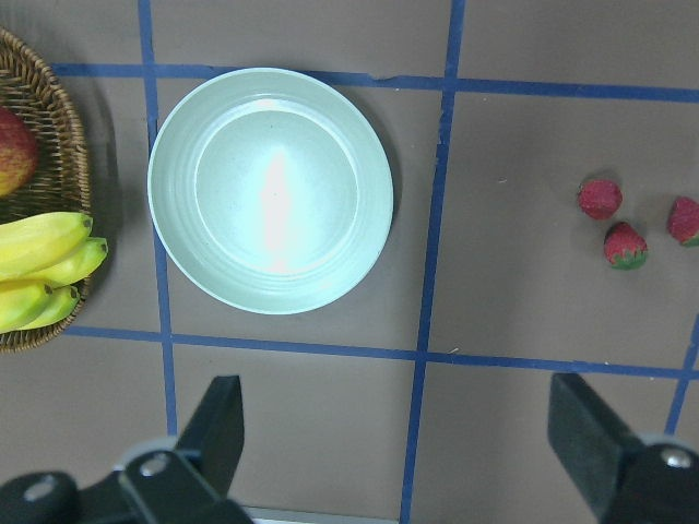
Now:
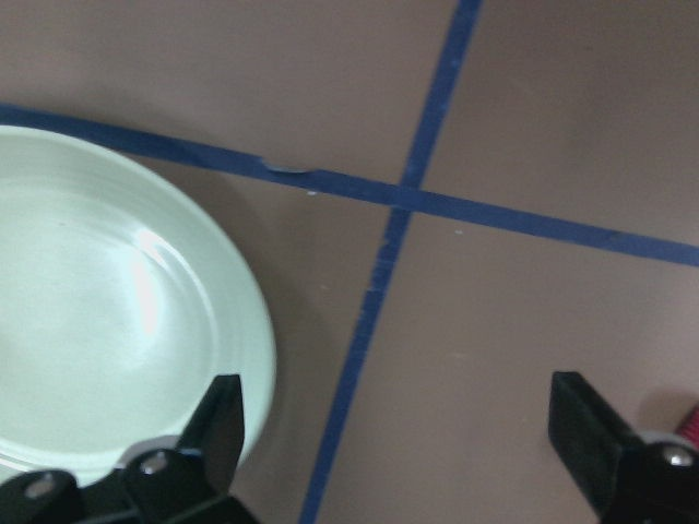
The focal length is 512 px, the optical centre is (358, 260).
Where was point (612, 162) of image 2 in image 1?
[566, 41]
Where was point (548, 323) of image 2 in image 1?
[552, 150]
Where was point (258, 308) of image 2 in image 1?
[377, 152]
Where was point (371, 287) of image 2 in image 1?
[439, 142]
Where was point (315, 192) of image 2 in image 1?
[399, 89]
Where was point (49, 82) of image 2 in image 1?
[264, 54]
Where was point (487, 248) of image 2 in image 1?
[503, 106]
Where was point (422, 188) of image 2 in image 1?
[458, 76]
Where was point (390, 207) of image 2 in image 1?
[442, 91]
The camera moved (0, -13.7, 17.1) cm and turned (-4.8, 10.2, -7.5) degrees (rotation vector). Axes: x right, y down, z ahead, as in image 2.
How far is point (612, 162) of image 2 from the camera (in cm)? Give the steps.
Match in image 1: (566, 41)
Lens distortion: small
Corrected for the turn = (566, 41) rotated by (4.8, -10.2, 7.5) degrees = (500, 26)
Shift in y = 26 - 162 = -136 px
Pixels from centre = 26 - 260 = -234 px
Depth = (focal length · move down - pixels from centre · move ahead) / shift = (512 · (-13.7) - (-234) · 17.1) / (-136) = (-7014.4 - (-4001.4)) / (-136) = -3013 / (-136) = 22.2 cm
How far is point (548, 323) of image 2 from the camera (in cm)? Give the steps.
Match in image 1: (552, 150)
Lens distortion: small
Corrected for the turn = (552, 150) rotated by (4.8, -10.2, 7.5) degrees = (471, 131)
Shift in y = 131 - 323 = -192 px
Pixels from centre = 131 - 260 = -129 px
Depth = (focal length · move down - pixels from centre · move ahead) / shift = (512 · (-13.7) - (-129) · 17.1) / (-192) = (-7014.4 - (-2205.9)) / (-192) = -4808.5 / (-192) = 25.0 cm
